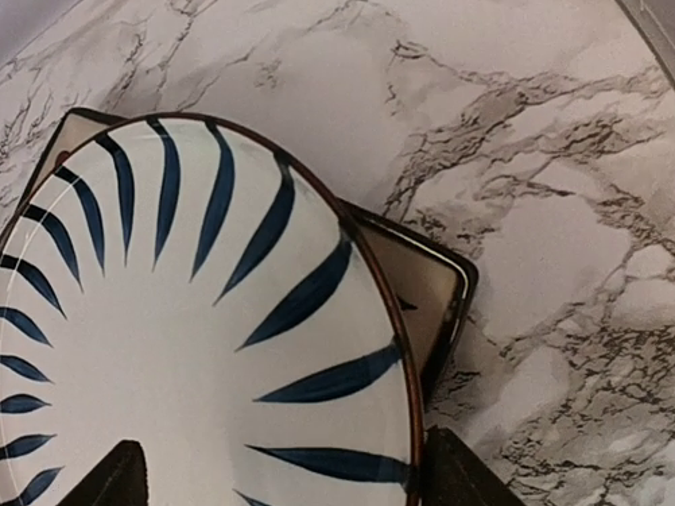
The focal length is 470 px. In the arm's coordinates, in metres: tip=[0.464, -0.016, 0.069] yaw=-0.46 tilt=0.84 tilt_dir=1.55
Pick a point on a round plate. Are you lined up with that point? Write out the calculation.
Round plate: at (187, 302)
Spot straight below the gripper: (313, 448)
Offset right in the image: about -0.044 m
Offset up in the image: about 0.042 m
Image right, in the arm's axes = (cos(yaw), sin(yaw)) = (cos(-0.46), sin(-0.46)) = (0.896, -0.444)
Image up, in the arm's axes = (-sin(yaw), cos(yaw)) = (0.444, 0.896)
Move = offset right * image right + offset up * image up = -0.044 * (0.896, -0.444) + 0.042 * (0.444, 0.896) = (-0.021, 0.057) m
Goal = tip + move = (0.464, -0.016) + (-0.021, 0.057) = (0.443, 0.041) m
Distance to move = sqrt((-0.021)^2 + 0.057^2) = 0.061 m
Lined up (within 0.02 m)? 0.061 >= 0.02, so no
